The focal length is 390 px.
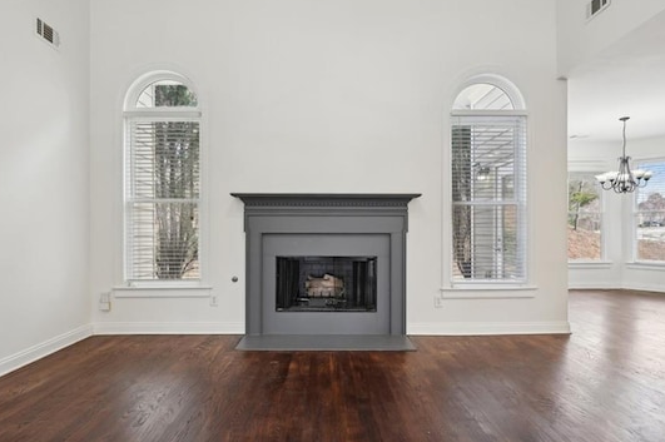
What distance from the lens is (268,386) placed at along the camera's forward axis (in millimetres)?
2600

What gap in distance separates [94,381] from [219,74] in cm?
295

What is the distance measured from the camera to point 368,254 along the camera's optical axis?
3957mm

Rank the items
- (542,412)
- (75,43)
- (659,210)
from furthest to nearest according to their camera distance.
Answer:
1. (659,210)
2. (75,43)
3. (542,412)

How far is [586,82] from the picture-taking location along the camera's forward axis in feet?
13.9

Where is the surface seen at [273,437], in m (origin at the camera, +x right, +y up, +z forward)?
(-0.30, -1.09, 1.94)

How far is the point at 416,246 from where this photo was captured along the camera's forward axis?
12.9 ft

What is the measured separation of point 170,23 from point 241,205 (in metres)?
1.99

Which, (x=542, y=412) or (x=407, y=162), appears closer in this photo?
(x=542, y=412)

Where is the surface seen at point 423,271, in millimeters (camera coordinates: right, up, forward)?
(921, -508, 3937)

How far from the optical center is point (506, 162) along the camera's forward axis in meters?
4.10

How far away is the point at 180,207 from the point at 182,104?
107cm

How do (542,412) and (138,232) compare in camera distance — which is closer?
(542,412)

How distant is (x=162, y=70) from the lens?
3.98 metres

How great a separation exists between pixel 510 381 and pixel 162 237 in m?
3.42

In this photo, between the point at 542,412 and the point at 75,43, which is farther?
the point at 75,43

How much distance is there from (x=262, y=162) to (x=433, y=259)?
1.99 m

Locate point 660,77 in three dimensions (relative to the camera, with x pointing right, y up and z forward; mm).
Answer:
(3420, 1499, 4124)

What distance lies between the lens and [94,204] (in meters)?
3.92

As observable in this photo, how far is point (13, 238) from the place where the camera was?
2948 mm

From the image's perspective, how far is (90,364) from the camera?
3028 mm

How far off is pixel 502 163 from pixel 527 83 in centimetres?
84

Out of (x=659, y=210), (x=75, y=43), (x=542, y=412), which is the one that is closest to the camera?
(x=542, y=412)
